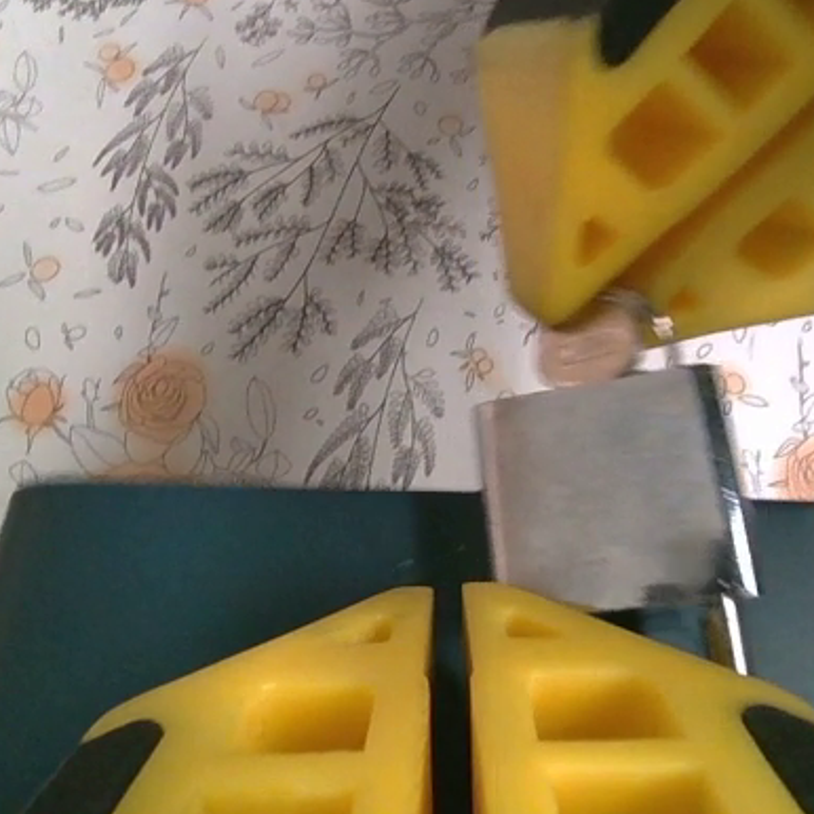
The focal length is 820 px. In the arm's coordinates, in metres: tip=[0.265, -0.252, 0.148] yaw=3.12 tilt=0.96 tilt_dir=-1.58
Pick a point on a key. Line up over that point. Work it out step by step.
Key: at (583, 349)
Where the gripper would land: (463, 712)
Gap right in the picture ≈ 0.017 m
Gap up in the picture ≈ 0.032 m
Picture right, in the arm's axes = (cos(yaw), sin(yaw)) = (cos(3.12), sin(3.12)) = (-1.000, 0.022)
Picture up, in the arm's axes = (-sin(yaw), cos(yaw)) = (-0.022, -1.000)
Move = gap right × picture right + gap up × picture up = 0.017 × (-1.000, 0.022) + 0.032 × (-0.022, -1.000) = (-0.018, -0.032) m
Goal = tip + move = (0.265, -0.252) + (-0.018, -0.032) = (0.247, -0.284) m
Length of the move = √((-0.018)² + (-0.032)²) = 0.037 m
Lined up before the move (within 0.02 m)? 0.037 ≥ 0.02, so no
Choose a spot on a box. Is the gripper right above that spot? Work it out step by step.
Box: at (218, 555)
Where the gripper would land: (463, 712)
Gap right in the picture ≈ -0.030 m
Gap up in the picture ≈ 0.009 m
Picture right, in the arm's axes = (cos(yaw), sin(yaw)) = (cos(3.12), sin(3.12)) = (-1.000, 0.022)
Picture up, in the arm's axes = (-sin(yaw), cos(yaw)) = (-0.022, -1.000)
Move = gap right × picture right + gap up × picture up = -0.030 × (-1.000, 0.022) + 0.009 × (-0.022, -1.000) = (0.030, -0.010) m
Goal = tip + move = (0.265, -0.252) + (0.030, -0.010) = (0.295, -0.262) m
Length of the move = √(0.030² + (-0.010)²) = 0.032 m
Lined up (within 0.02 m)? 0.032 ≥ 0.02, so no
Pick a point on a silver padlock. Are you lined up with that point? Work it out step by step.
Silver padlock: at (597, 481)
Where the gripper would land: (463, 712)
Gap right in the picture ≈ 0.017 m
Gap up in the picture ≈ 0.013 m
Picture right, in the arm's axes = (cos(yaw), sin(yaw)) = (cos(3.12), sin(3.12)) = (-1.000, 0.022)
Picture up, in the arm's axes = (-sin(yaw), cos(yaw)) = (-0.022, -1.000)
Move = gap right × picture right + gap up × picture up = 0.017 × (-1.000, 0.022) + 0.013 × (-0.022, -1.000) = (-0.017, -0.013) m
Goal = tip + move = (0.265, -0.252) + (-0.017, -0.013) = (0.248, -0.265) m
Length of the move = √((-0.017)² + (-0.013)²) = 0.021 m
Lined up (within 0.02 m)? 0.021 ≥ 0.02, so no
